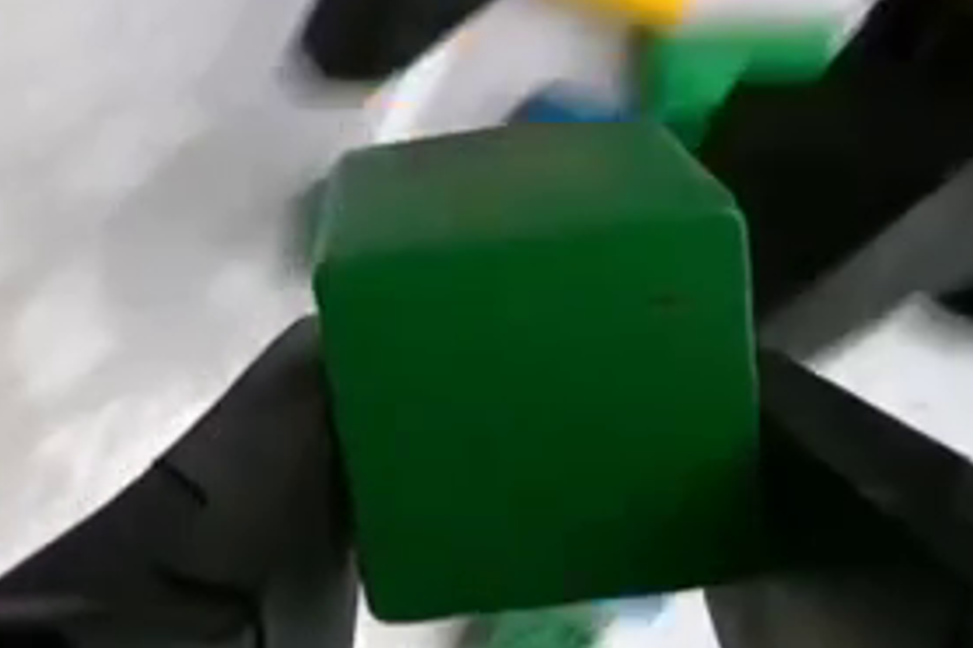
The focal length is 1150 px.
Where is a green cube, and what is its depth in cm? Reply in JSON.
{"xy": [530, 246], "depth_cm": 7.7}
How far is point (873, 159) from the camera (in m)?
0.141
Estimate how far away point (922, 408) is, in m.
0.443
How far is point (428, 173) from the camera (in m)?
0.099
